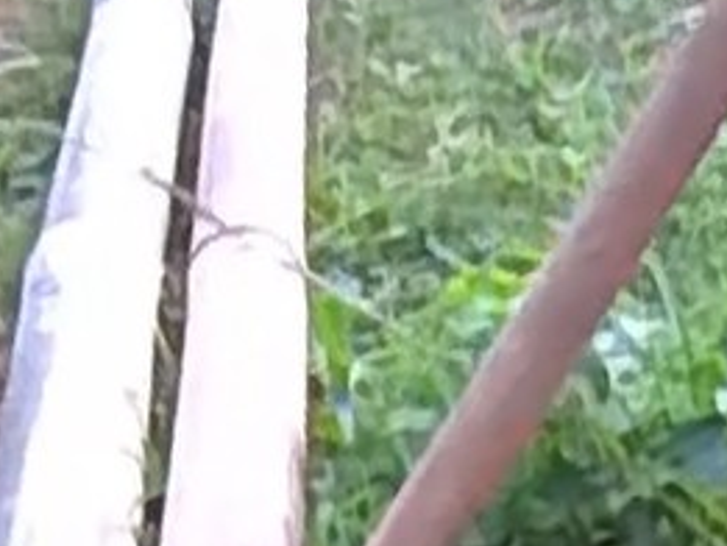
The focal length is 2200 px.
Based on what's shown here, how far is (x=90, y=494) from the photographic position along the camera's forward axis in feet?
3.65

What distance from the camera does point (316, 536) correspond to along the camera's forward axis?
1.09 meters

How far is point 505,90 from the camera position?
5.409 ft

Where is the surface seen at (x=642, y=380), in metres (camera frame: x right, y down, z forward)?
(0.146, 0.056, 1.151)

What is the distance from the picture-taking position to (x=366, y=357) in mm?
1206

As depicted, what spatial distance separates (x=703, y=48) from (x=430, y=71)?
0.73 m

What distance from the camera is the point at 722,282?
56.21 inches

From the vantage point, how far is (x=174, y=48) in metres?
1.65

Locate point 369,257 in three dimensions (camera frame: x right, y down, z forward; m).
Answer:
(0.004, -0.009, 1.368)

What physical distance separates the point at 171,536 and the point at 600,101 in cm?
72.0

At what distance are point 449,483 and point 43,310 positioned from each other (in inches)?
13.33

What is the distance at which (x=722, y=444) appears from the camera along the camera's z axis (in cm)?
107.8

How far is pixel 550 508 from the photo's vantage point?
1121 mm

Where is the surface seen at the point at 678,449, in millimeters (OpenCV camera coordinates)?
(154, 87, 1070)

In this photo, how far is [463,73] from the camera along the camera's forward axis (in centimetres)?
167.8
